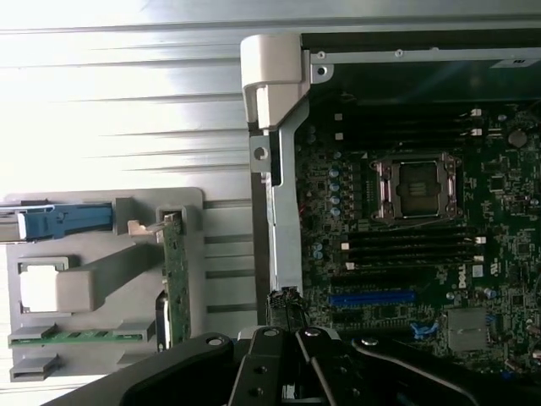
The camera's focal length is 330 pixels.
Estimate the camera's range to the open processor socket located at 417,188.
36.0 centimetres
Is it more than 91 centimetres from the camera to the spot at pixel 49,105? Reply YES or NO.
NO
Could you estimate how far the spot at pixel 133,169 is from the camera?
37.2 centimetres
How far from the open processor socket located at 417,188 is the spot at pixel 133,169?
31.4 centimetres
Using depth, how far is the spot at pixel 447,293 from the spot at pixel 49,105?
49.1 centimetres
what depth is the spot at pixel 447,293 at
36.7 centimetres
What depth does the camera see the spot at pixel 321,86 at?
21.8 centimetres
